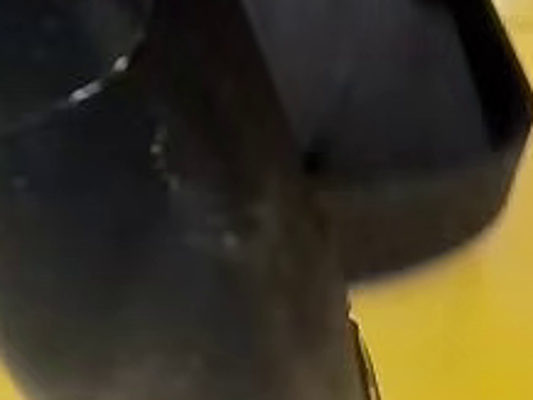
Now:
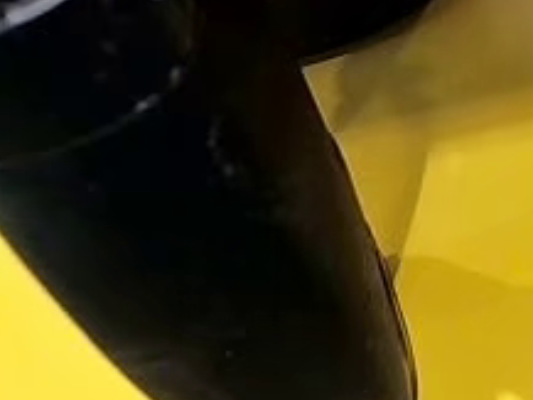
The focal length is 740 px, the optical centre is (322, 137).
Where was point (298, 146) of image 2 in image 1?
on the gripper
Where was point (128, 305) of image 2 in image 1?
on the gripper
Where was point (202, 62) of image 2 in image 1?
on the gripper
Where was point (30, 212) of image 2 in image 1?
on the gripper
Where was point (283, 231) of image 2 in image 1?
on the gripper
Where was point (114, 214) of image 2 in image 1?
on the gripper
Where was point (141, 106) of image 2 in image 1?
on the gripper
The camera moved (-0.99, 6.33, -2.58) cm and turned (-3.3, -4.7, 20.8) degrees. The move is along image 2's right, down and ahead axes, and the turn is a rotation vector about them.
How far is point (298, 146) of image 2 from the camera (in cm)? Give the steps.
Match in image 1: it moves with the camera, so can't triangulate
Depth ≈ 6.5 cm
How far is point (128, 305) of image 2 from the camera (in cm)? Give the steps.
Match in image 1: it moves with the camera, so can't triangulate
Depth ≈ 6.2 cm
